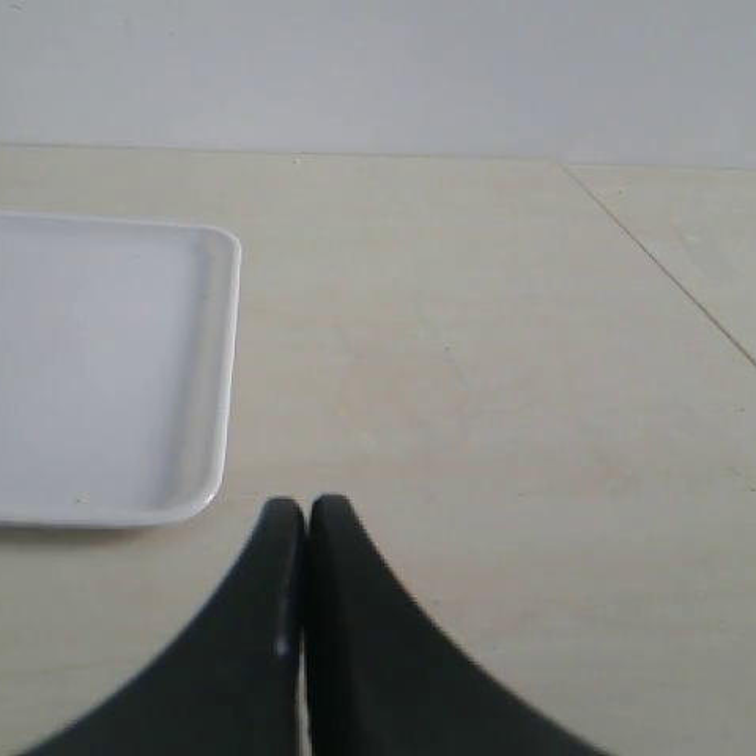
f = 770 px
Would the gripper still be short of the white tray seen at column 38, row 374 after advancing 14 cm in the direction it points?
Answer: Yes.
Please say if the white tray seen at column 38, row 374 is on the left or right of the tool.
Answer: left
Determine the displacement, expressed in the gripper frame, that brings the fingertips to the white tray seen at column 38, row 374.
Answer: Left: 14.1 cm, down: 8.6 cm, forward: 27.9 cm.
